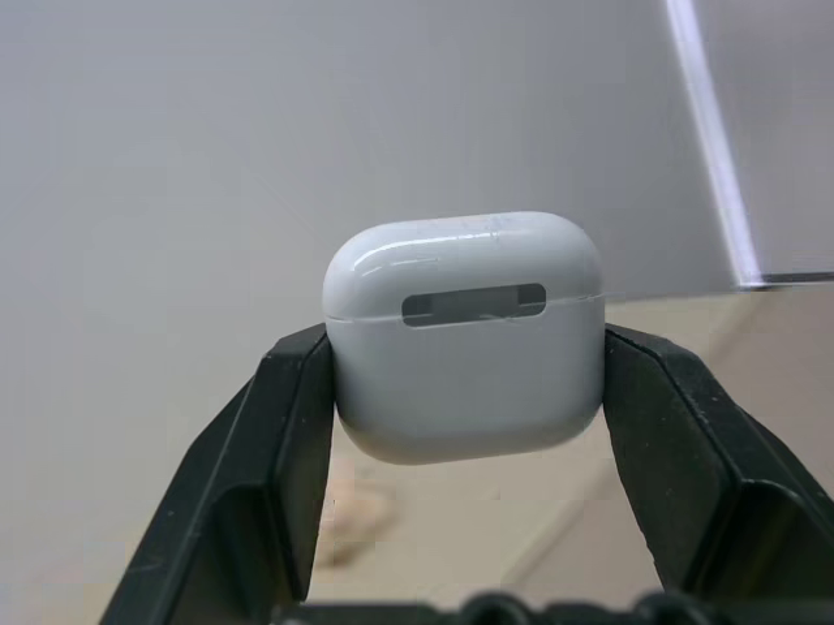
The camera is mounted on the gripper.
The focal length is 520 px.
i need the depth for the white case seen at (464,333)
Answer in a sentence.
The white case seen at (464,333) sits 8.6 centimeters from the camera.
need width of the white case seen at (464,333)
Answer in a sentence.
A gripper closing on the white case seen at (464,333) needs an opening of about 4.7 centimeters.
